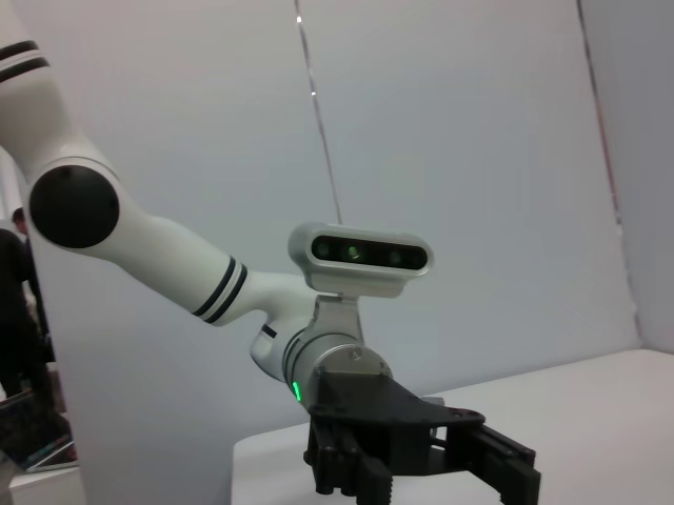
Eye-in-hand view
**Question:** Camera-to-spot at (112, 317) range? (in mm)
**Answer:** 843 millimeters.

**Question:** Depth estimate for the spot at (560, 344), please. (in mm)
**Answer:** 933 millimeters.

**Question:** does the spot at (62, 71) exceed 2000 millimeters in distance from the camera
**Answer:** No.

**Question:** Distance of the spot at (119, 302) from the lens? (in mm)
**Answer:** 845 millimeters.

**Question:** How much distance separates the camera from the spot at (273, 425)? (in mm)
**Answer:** 871 millimeters.

